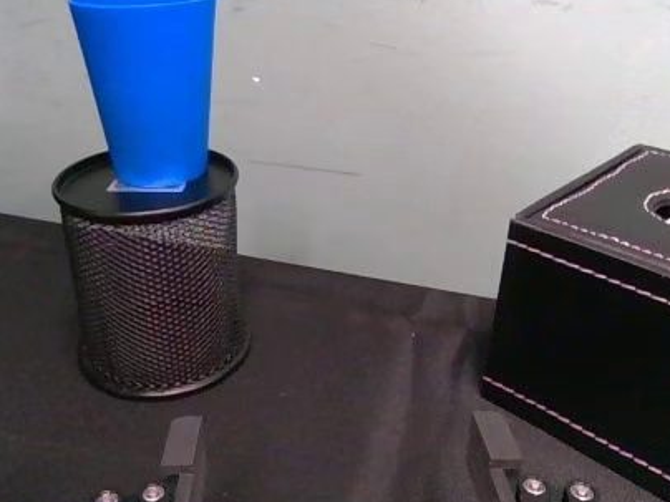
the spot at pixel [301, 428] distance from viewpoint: 29.5 centimetres.
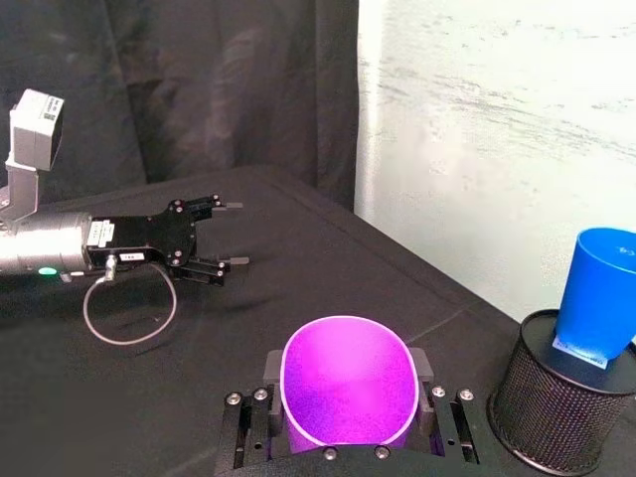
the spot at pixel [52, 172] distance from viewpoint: 69.6 centimetres.
